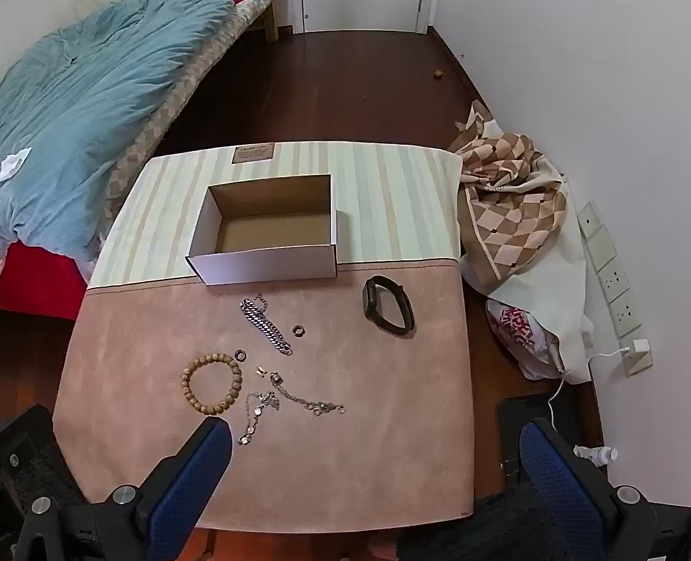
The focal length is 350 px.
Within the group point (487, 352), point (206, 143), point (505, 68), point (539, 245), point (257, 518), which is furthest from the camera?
point (206, 143)

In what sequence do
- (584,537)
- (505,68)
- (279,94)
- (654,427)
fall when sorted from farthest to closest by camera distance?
1. (279,94)
2. (505,68)
3. (654,427)
4. (584,537)

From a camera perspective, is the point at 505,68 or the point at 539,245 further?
the point at 505,68

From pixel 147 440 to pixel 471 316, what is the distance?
806mm

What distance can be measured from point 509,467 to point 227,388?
2.234 feet

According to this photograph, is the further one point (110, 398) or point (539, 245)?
point (539, 245)

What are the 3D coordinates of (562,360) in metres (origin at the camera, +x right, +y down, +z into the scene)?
(0.467, 0.163, 0.626)

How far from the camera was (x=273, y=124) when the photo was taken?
1.36 m

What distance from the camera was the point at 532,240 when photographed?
74.4 cm

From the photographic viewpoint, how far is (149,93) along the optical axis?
24.92 inches

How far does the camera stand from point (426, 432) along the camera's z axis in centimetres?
34.2

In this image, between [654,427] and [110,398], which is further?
[654,427]

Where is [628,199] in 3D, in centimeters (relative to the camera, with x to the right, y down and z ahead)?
(62.0, -20.7, 56.8)

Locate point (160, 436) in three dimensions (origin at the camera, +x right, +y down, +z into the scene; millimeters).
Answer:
(-226, 177, 341)

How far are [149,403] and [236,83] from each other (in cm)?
177.4

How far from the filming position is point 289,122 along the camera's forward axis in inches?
53.79

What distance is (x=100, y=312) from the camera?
0.43 meters

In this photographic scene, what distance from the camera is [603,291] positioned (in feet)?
2.20

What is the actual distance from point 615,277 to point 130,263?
0.97 metres

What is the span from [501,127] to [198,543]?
5.604ft

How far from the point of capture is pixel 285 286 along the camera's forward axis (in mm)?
439

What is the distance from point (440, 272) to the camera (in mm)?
444

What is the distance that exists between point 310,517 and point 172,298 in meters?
0.33
